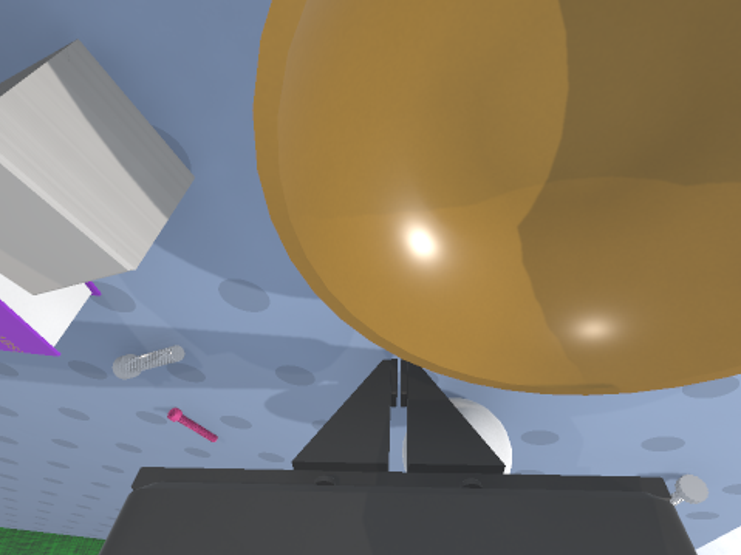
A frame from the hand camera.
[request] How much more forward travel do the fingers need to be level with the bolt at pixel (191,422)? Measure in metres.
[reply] 0.03
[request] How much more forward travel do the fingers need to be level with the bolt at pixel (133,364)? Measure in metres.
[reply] 0.01
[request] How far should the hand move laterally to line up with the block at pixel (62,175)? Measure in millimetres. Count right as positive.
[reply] -56
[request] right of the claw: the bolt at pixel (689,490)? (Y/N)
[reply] Y.
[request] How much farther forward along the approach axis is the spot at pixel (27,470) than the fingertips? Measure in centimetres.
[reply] 8
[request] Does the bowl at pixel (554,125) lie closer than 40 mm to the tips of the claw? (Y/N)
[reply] N.
